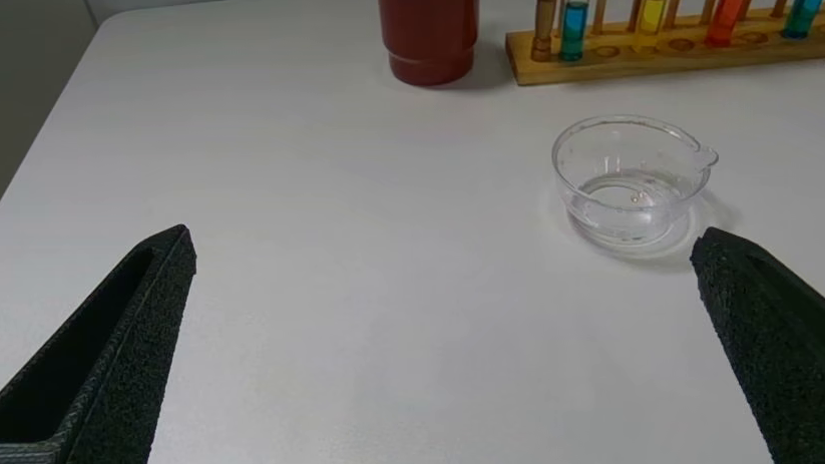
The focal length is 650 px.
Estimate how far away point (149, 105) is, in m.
0.535
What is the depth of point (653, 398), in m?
0.310
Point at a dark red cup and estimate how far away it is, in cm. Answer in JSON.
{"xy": [426, 2], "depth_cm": 46.3}
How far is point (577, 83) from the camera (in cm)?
49.8
